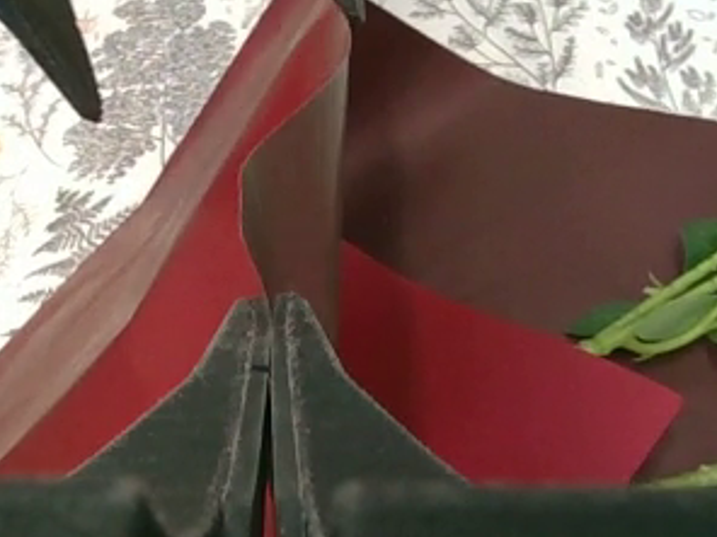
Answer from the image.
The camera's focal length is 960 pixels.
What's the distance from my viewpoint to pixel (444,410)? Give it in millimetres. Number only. 346
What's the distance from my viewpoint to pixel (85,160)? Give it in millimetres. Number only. 472
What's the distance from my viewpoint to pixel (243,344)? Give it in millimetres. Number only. 120
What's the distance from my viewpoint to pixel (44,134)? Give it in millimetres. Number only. 490
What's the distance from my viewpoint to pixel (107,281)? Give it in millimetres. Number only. 412
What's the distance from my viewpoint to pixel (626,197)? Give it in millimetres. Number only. 387
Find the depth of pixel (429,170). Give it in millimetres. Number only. 416
